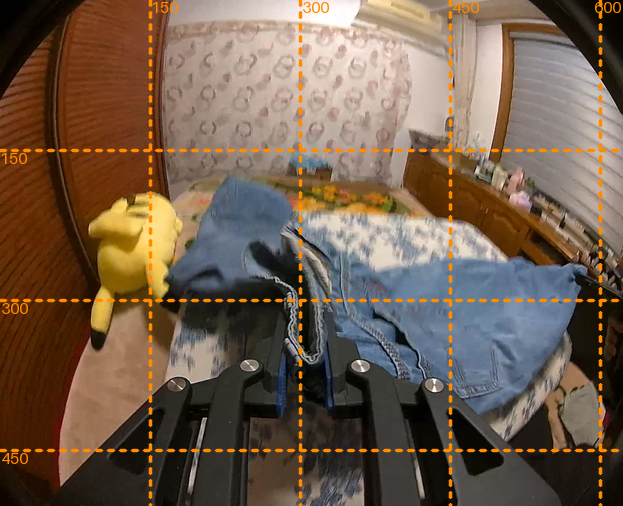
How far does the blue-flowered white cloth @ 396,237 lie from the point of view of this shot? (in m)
0.447 metres or so.
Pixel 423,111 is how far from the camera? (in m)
Close to 1.807 metres.
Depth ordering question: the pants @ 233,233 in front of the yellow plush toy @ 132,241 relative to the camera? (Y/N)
Y
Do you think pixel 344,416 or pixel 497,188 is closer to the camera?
Pixel 344,416.
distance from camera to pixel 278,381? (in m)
Close to 0.074 metres.
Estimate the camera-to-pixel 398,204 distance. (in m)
Around 1.354 metres.
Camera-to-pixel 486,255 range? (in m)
Maybe 0.451 metres.
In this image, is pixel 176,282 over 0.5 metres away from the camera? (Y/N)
N
